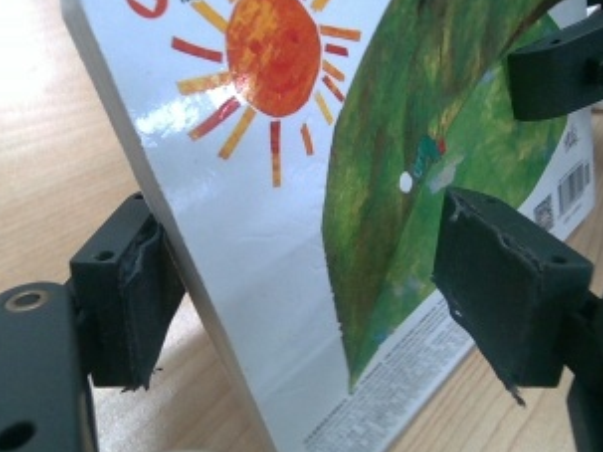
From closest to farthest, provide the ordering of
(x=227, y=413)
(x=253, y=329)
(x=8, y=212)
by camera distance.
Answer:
(x=253, y=329) < (x=227, y=413) < (x=8, y=212)

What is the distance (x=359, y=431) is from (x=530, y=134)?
0.378ft

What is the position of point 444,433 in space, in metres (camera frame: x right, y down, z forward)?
(0.043, 0.062, 0.131)

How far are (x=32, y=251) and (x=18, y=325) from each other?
93 millimetres

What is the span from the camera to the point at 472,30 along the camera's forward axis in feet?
0.428

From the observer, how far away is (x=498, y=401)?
140 millimetres

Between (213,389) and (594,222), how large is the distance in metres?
0.185

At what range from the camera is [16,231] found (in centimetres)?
14.4

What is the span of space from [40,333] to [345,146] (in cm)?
6.8

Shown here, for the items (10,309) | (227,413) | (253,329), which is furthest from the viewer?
(227,413)

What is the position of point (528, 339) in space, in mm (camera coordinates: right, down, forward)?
(39, 19, 75)

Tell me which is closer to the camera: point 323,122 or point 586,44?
point 323,122

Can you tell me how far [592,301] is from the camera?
73mm

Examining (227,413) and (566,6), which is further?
(566,6)

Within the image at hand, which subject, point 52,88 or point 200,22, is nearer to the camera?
point 200,22

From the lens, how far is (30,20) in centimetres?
22.1

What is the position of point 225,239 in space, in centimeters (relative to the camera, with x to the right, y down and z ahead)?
(-1.5, 0.3, 8.2)

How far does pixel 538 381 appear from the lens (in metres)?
0.078

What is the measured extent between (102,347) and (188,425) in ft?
0.184

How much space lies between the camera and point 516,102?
146 mm

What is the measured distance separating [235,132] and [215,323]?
0.124ft

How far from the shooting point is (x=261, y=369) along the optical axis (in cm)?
9.0

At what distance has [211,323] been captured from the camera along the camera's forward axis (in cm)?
8.7
